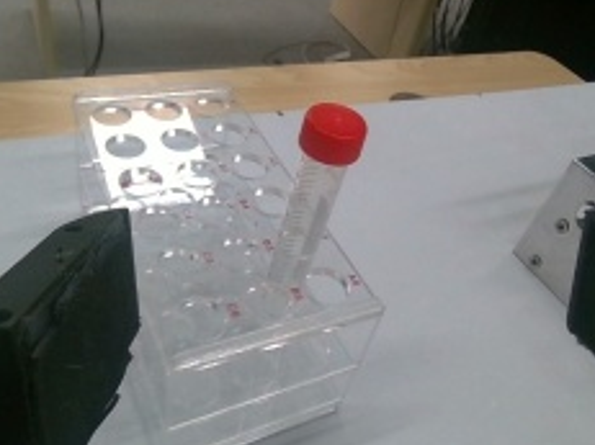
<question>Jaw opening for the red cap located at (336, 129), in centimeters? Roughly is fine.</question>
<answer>about 2 cm</answer>
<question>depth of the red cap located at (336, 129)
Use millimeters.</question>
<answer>about 175 mm</answer>
